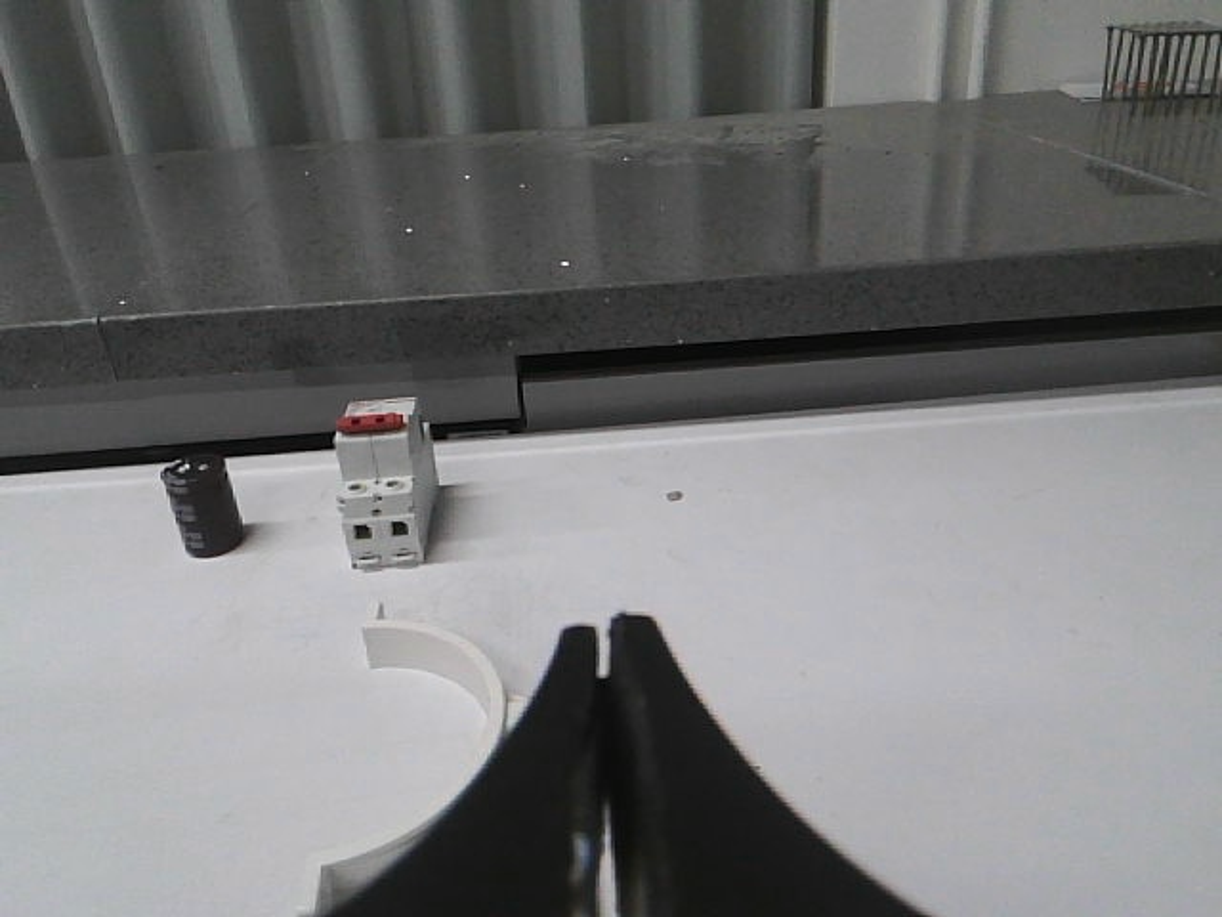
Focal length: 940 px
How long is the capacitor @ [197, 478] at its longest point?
Around 0.052 metres, longest side.

